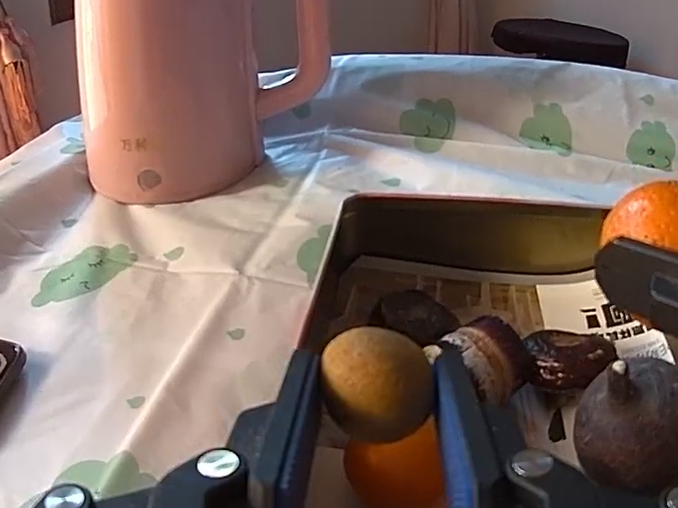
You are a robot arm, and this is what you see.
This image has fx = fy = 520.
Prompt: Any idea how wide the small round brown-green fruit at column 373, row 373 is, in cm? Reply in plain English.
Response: The small round brown-green fruit at column 373, row 373: about 2.3 cm.

